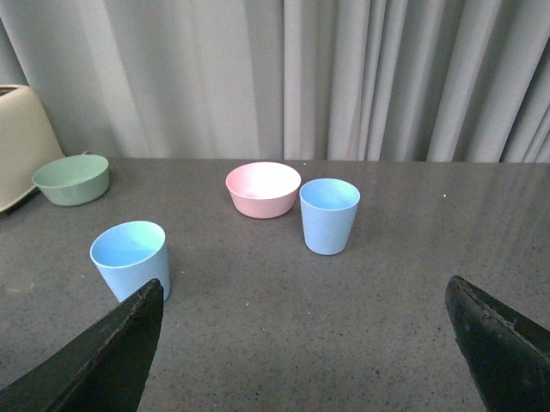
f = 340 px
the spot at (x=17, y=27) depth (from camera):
599 millimeters
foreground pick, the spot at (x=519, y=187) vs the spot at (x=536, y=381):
the spot at (x=536, y=381)
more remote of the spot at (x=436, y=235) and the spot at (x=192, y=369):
the spot at (x=436, y=235)
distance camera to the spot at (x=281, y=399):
304 millimeters
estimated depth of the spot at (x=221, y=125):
695 millimeters
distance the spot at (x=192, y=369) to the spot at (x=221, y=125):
491 millimeters
